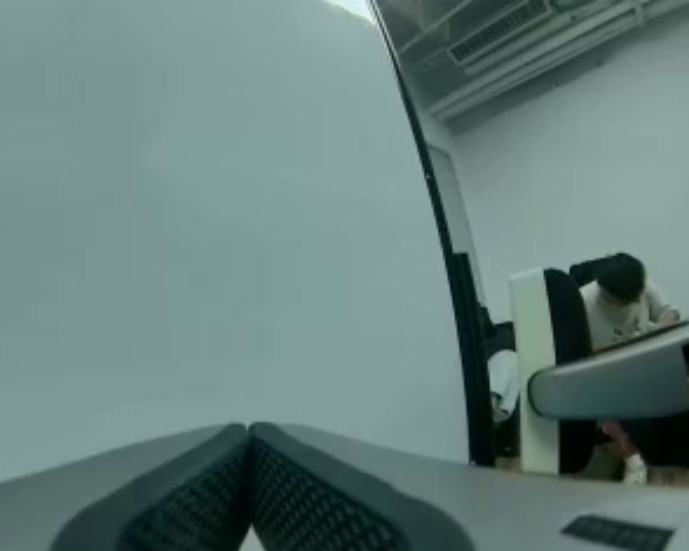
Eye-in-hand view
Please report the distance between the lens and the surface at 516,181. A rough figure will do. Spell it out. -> one hundred thirty-one inches
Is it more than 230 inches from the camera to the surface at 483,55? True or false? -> false
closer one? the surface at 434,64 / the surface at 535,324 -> the surface at 535,324
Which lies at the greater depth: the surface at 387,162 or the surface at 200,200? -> the surface at 387,162
